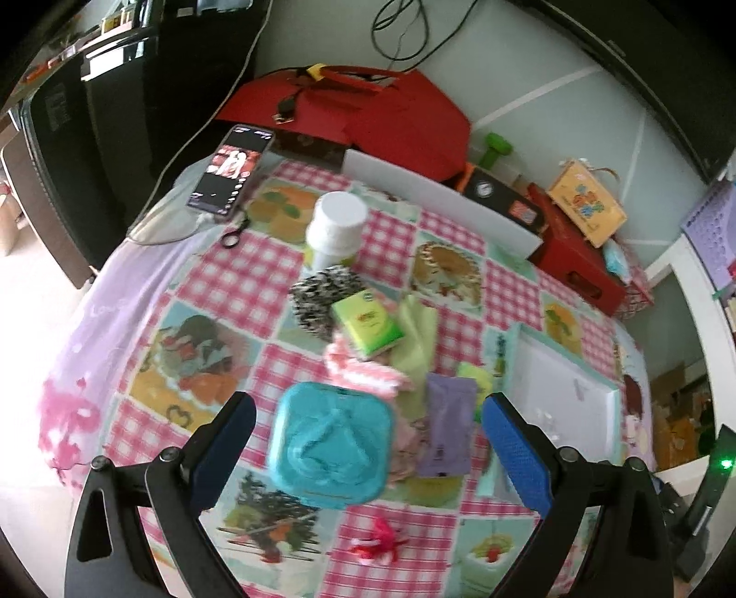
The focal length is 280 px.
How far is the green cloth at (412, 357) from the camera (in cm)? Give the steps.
Real size: about 4.6 cm
Edges: (390, 355), (433, 360)
Size in the image = sqrt((433 - 390)^2 + (360 - 355)^2) = 43 px
Distance = focal length * real size / size in the image = 280 * 4.6 / 43 = 30.0 cm
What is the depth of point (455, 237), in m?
0.429
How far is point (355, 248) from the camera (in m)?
0.287
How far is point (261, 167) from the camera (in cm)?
39.8
